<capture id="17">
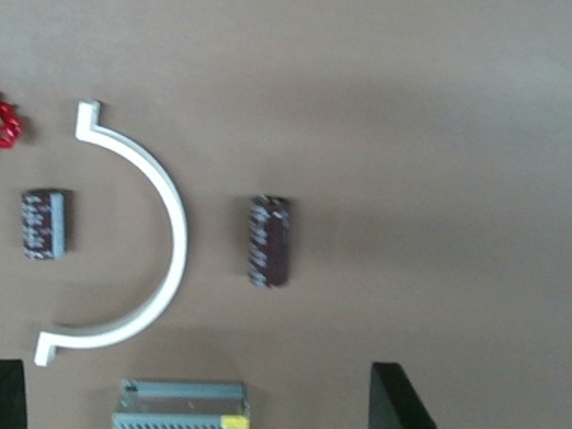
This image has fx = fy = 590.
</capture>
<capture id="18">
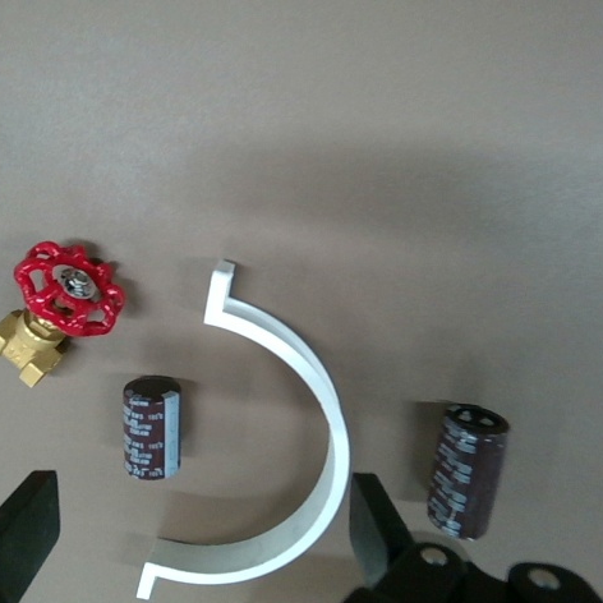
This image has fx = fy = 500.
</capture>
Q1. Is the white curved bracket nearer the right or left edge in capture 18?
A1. left

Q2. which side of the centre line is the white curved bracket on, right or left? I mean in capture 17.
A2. left

